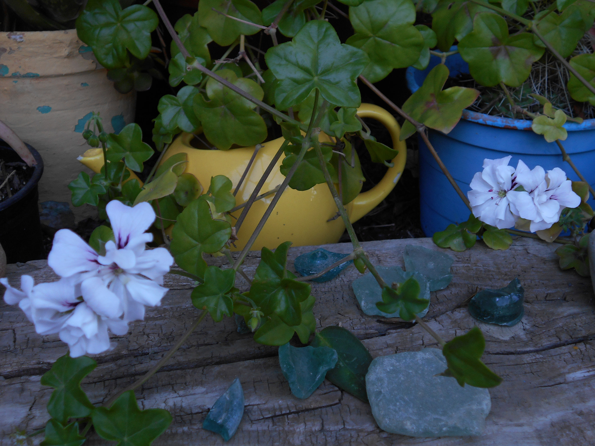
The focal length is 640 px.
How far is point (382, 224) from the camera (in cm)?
61.2
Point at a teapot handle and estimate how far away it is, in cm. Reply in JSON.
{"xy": [391, 172], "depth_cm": 47.5}
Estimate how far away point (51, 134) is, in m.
0.534
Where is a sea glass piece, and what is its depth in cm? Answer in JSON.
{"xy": [423, 397], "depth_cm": 32.4}
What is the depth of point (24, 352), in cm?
36.0
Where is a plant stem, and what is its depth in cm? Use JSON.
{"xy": [424, 137], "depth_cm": 43.2}
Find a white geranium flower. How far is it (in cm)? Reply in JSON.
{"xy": [118, 264], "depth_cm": 25.3}
